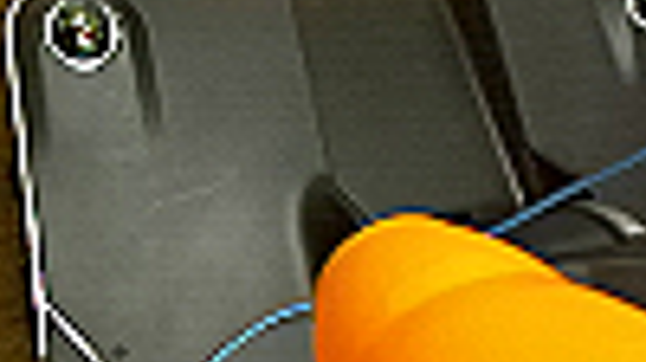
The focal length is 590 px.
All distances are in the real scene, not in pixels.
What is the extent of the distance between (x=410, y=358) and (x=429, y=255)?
32 millimetres

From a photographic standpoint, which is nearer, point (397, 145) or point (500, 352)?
point (500, 352)

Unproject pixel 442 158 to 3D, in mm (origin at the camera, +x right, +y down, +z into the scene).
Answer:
(104, -19, 543)

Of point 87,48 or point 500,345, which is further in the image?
point 87,48

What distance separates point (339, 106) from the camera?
1.729ft

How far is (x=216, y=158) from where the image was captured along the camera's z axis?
0.431 metres

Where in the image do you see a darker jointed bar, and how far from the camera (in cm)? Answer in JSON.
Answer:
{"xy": [545, 93], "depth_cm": 56.3}

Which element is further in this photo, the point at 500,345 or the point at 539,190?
the point at 539,190

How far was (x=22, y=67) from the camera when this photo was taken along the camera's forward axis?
0.400 metres

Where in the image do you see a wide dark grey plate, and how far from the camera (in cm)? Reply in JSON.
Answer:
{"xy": [190, 210], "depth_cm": 41.3}

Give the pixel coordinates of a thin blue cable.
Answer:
[222, 352]

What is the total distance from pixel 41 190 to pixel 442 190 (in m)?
0.331

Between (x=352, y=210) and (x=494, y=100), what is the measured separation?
0.671 ft

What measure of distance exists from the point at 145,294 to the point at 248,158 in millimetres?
127

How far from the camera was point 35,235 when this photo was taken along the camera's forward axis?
1.219ft

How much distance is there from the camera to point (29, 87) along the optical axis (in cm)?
39.7

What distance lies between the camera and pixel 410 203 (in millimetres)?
515

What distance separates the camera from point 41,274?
0.365m

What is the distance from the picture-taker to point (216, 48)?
0.457m

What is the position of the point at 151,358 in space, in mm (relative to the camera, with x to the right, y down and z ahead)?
(-114, 118, 371)
